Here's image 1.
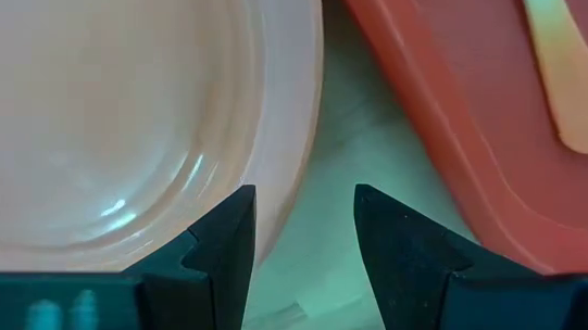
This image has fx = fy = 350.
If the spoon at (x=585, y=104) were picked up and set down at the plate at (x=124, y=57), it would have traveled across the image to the left.
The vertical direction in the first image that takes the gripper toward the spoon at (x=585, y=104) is up.
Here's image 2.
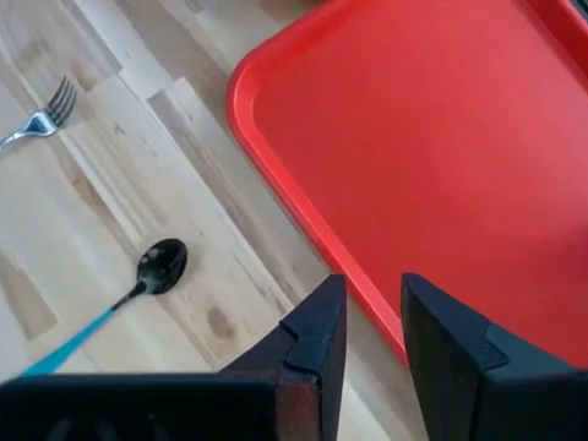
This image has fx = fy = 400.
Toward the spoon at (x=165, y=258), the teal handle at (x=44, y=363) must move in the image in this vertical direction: up.
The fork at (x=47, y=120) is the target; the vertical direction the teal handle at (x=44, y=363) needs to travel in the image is up.
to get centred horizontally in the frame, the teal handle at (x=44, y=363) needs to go right.
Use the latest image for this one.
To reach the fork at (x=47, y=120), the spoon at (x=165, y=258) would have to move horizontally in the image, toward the left.
